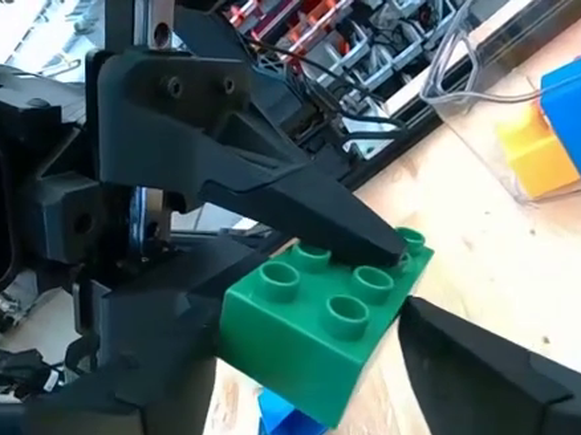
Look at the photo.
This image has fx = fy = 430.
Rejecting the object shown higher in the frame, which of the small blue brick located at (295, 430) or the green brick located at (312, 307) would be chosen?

The small blue brick

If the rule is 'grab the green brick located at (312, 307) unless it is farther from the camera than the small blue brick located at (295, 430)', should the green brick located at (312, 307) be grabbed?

Yes

